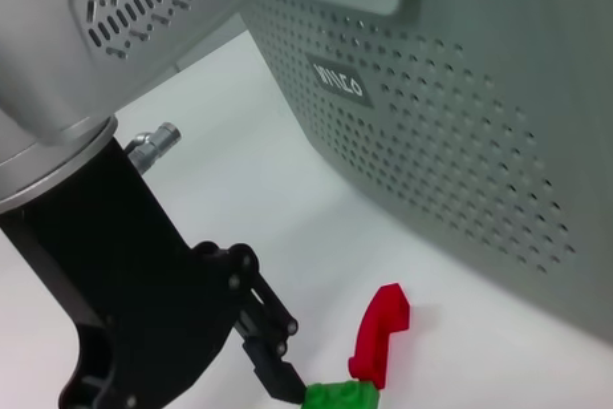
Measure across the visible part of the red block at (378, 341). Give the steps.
Real span ≈ 4.7 cm
Endpoints: (363, 380), (399, 287)
Span in the image = √((399 − 363)² + (380 − 287)²) = 100 px
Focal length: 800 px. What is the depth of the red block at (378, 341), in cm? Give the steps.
Depth = focal length × real span / span in the image = 800 × 4.7 / 100 = 37.6 cm
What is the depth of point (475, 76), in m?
0.27
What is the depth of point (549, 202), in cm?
28.5
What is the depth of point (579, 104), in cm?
24.1
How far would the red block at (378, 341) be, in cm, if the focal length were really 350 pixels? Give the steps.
Depth = focal length × real span / span in the image = 350 × 4.7 / 100 = 16.4 cm
